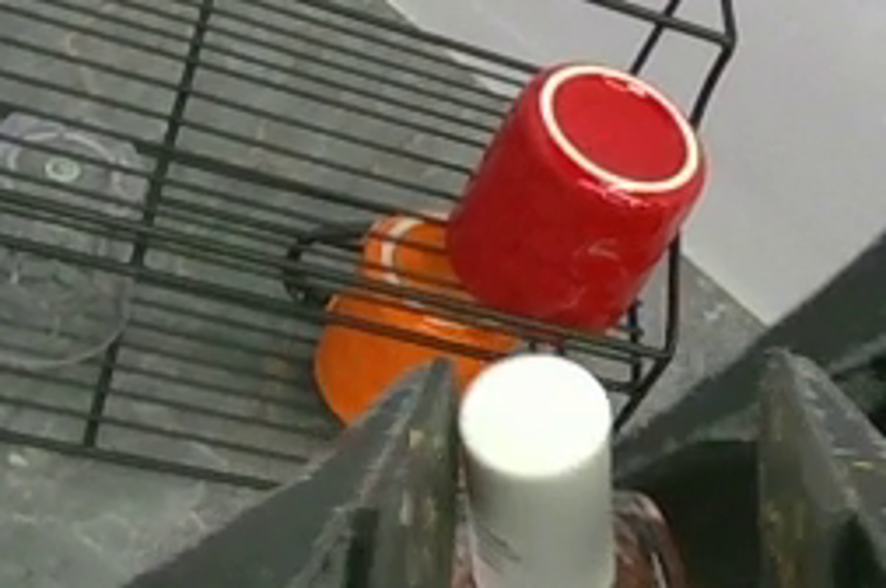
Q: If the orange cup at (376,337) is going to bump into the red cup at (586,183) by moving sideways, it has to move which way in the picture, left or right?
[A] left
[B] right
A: B
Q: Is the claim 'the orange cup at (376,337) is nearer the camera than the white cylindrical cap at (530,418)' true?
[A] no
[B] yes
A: A
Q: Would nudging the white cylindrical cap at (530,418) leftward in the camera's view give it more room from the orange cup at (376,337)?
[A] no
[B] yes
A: A
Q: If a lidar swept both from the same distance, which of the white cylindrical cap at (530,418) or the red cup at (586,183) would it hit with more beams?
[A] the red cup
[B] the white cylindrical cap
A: A
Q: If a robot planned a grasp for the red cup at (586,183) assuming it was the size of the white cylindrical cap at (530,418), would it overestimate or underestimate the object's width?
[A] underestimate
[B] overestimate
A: A
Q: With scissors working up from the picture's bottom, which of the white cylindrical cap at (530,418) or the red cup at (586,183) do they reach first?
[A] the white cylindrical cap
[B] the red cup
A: A
